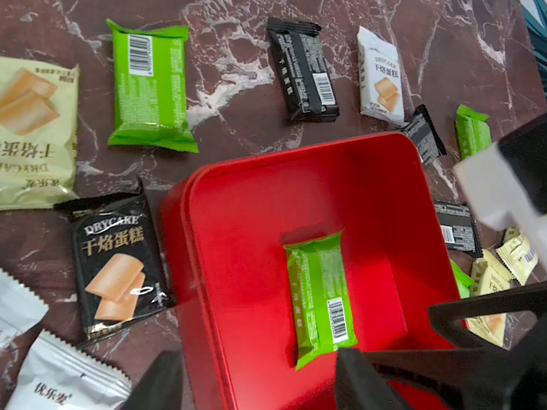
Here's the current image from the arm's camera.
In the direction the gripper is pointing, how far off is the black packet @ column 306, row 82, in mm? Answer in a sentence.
Along the gripper's pointing direction, the black packet @ column 306, row 82 lies ahead of the fingertips by 219 mm.

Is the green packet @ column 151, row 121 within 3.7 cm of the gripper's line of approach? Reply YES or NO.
NO

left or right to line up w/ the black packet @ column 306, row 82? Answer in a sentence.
For alignment with the black packet @ column 306, row 82, the direction of travel is right.

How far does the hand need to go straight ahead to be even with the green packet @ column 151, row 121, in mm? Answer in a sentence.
Depth-wise, along the approach, the green packet @ column 151, row 121 lies in front of the fingers by 141 mm.

